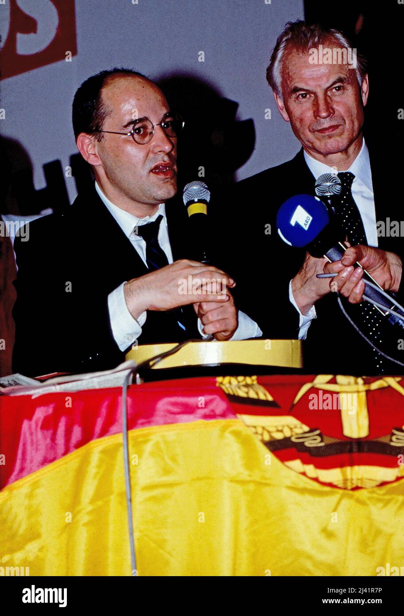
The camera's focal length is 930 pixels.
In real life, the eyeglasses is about sixteen centimetres long.
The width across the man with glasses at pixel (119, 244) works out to fifty-two centimetres.
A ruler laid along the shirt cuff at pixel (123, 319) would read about nine centimetres.
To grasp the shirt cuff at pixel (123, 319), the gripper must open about six centimetres.
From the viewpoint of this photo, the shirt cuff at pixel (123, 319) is one hundred forty-two centimetres away.
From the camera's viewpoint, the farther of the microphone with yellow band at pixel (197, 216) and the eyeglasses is the eyeglasses.
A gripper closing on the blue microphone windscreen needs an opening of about seven centimetres.
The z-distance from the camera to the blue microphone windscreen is one hundred twenty-five centimetres.
